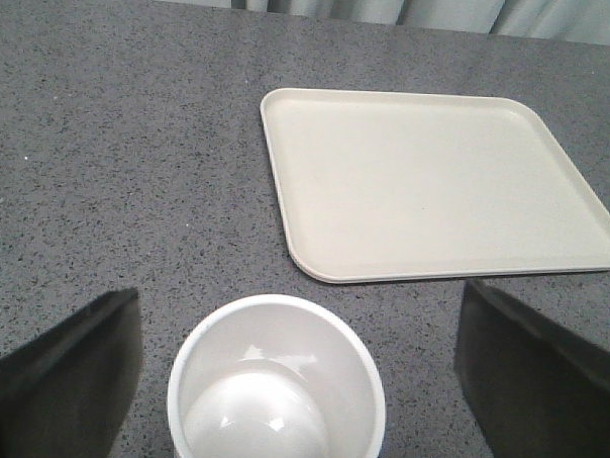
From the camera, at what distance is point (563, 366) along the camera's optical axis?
0.077 m

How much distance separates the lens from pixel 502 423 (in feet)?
0.298

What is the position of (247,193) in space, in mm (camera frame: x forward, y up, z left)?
(395, 28, 46)

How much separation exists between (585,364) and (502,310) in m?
0.019

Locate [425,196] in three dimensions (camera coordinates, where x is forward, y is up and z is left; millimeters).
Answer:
(433, 28, -105)

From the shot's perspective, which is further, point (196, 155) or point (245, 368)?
point (196, 155)

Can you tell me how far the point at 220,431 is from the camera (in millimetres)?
283

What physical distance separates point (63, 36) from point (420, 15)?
44.1 cm

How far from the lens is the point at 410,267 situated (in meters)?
0.381

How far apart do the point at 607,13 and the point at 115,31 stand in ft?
2.219

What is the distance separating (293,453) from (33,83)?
1.196 ft

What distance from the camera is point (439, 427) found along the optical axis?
31.1 cm

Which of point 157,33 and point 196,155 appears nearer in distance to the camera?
point 196,155

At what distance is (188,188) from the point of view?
387mm

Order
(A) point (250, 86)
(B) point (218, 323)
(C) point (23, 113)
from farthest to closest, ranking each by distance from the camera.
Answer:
(A) point (250, 86)
(C) point (23, 113)
(B) point (218, 323)

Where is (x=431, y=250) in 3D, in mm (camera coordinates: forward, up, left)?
(396, -17, -101)

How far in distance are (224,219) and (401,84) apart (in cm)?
27.7

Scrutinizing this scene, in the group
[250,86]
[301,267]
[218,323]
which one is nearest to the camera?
[218,323]

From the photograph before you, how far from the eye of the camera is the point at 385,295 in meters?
0.362

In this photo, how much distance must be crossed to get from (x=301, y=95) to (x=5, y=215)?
270 millimetres

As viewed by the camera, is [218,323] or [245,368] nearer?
[218,323]

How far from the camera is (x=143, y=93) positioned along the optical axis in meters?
0.443

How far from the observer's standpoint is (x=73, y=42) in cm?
46.6
